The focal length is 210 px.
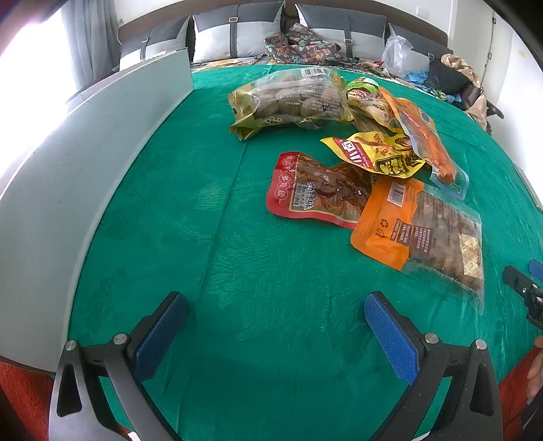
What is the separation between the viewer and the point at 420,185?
0.523ft

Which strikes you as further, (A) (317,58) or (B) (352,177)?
(A) (317,58)

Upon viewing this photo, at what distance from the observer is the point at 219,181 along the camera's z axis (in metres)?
0.17

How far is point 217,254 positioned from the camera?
5.15 inches

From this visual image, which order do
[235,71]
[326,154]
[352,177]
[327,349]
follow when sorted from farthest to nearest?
[235,71], [326,154], [352,177], [327,349]

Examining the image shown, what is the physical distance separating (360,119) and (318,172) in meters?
0.12

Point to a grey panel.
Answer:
(85,163)

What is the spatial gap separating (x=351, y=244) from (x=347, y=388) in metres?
0.09

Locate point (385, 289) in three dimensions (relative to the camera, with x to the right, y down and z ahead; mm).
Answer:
(69, 34, 114)

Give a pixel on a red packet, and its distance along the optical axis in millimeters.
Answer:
[315, 193], 144 millimeters

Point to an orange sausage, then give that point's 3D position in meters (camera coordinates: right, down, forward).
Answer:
(431, 145), at (0.166, -0.092, 0.160)

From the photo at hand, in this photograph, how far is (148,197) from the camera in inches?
6.40

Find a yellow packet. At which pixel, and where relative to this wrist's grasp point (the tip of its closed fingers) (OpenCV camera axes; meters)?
(377, 154), offset (0.091, -0.104, 0.029)

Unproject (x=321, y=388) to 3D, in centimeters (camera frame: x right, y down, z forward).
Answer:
(2.5, 8.0, 8.6)

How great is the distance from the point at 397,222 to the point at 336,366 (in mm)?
106

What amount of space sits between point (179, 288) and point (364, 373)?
11.9 centimetres

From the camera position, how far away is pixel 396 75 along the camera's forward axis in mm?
844

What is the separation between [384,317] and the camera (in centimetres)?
8.4

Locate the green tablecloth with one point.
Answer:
[237, 271]

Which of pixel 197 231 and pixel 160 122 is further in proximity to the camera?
pixel 160 122

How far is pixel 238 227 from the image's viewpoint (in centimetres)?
14.2

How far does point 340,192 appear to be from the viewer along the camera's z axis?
0.481 ft
